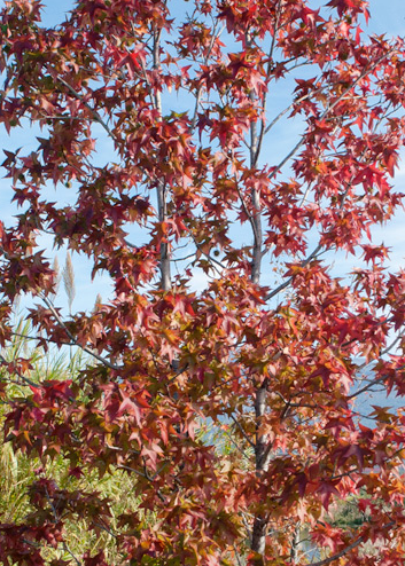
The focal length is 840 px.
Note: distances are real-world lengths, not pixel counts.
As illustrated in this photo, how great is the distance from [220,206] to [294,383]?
3.24ft

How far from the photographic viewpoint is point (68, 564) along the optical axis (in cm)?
365

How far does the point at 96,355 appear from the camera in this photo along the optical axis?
3702 mm

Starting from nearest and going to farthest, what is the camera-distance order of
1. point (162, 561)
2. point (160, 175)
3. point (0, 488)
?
point (162, 561), point (160, 175), point (0, 488)

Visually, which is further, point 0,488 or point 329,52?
point 0,488

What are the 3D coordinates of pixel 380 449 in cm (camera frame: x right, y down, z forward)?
(68, 64, 317)

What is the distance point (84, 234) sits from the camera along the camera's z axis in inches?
150

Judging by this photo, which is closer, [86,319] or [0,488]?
[86,319]

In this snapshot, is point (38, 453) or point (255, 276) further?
point (255, 276)

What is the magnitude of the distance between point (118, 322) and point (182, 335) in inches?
11.5

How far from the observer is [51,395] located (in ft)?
11.8

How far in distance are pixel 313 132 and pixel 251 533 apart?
2.01m

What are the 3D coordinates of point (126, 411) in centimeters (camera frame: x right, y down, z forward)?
(-29, 49, 321)

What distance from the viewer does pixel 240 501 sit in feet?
11.4

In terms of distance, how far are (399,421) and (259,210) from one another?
1.37 m

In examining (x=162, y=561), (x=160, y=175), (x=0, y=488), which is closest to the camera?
(x=162, y=561)

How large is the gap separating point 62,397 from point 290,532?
1264mm

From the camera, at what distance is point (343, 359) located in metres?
3.71

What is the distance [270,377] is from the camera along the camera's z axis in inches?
146

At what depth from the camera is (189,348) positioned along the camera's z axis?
3471 millimetres

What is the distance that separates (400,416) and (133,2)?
7.33ft

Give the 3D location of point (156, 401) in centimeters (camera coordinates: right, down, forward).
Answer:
(-19, 49, 347)

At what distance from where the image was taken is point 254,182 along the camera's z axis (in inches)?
160
